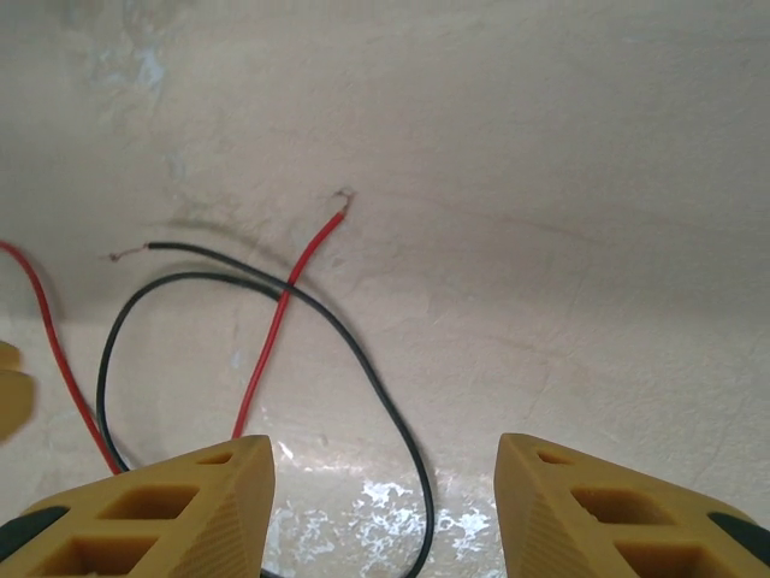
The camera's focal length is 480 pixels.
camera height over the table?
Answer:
18.2 cm
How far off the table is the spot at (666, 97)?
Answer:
0.0 cm
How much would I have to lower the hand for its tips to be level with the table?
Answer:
9.2 cm
